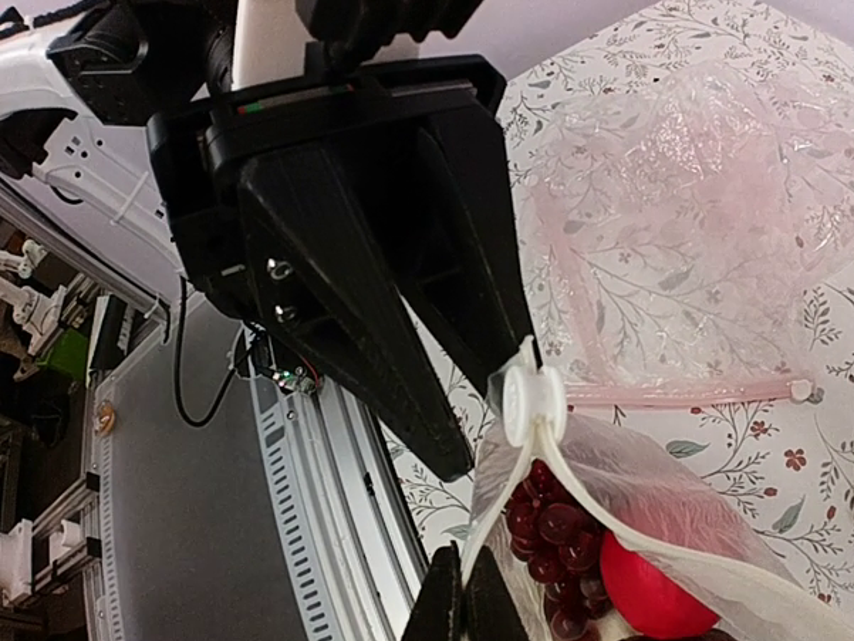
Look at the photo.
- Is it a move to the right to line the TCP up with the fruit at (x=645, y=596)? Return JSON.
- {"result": true}
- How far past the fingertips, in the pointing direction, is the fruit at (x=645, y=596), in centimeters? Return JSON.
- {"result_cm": 5}
